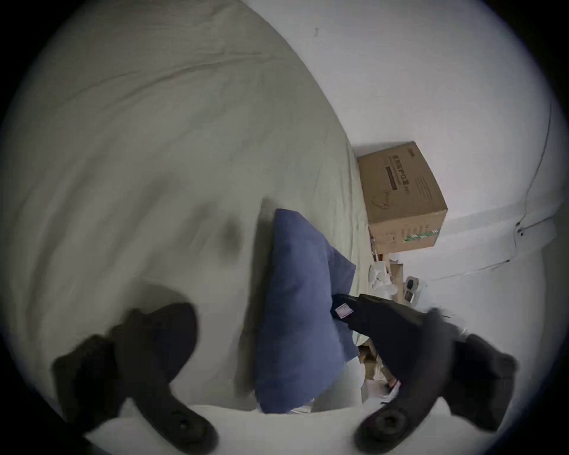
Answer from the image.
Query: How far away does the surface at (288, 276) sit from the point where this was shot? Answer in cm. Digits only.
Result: 13.6
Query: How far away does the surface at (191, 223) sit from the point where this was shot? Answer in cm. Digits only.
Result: 10.1
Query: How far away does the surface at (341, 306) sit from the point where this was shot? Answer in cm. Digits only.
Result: 21.1
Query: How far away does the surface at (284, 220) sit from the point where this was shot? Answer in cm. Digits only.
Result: 15.5
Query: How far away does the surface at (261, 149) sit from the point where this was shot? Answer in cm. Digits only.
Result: 17.6
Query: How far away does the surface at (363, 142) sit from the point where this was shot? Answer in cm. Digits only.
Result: 102.1
